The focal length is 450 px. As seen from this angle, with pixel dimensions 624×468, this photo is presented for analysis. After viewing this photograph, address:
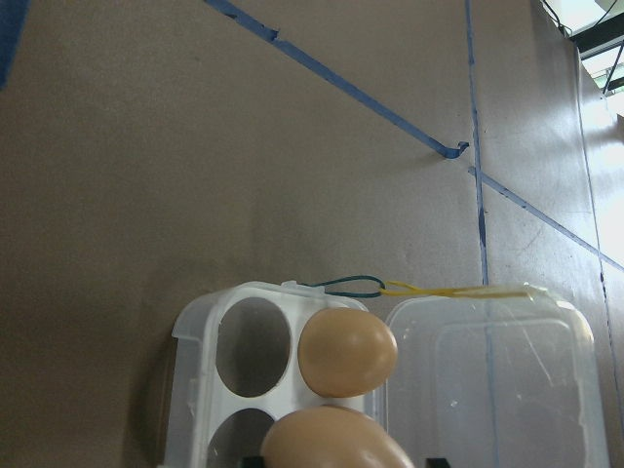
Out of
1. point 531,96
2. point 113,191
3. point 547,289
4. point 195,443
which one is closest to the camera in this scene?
point 195,443

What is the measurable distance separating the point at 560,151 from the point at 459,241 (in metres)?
0.380

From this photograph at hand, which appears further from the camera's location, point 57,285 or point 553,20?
point 553,20

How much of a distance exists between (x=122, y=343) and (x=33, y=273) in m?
0.044

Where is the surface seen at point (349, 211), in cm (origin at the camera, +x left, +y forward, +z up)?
(-2.5, 30.6, 1.7)

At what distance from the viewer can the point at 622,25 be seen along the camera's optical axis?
0.868 metres

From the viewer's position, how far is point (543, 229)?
0.565 metres

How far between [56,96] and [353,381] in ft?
0.581

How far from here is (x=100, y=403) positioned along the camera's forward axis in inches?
6.99

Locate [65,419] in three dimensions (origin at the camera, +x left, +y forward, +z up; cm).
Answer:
(9.2, 16.8, -6.8)

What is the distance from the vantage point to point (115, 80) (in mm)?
206

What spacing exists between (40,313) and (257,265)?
0.105 m

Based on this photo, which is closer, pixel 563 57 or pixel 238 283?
pixel 238 283

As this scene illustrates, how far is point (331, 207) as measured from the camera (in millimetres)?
294

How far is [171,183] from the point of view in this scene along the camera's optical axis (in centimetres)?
21.6

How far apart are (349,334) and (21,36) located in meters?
0.186

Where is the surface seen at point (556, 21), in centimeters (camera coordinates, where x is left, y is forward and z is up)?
(-43.9, 81.3, 38.7)

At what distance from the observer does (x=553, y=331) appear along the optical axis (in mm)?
189

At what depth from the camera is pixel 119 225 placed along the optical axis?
0.641ft

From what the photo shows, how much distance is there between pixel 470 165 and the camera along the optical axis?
0.451 meters

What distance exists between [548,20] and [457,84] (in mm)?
448

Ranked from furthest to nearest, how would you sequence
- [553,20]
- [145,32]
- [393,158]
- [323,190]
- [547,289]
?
[553,20] → [547,289] → [393,158] → [323,190] → [145,32]

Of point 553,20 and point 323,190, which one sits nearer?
point 323,190
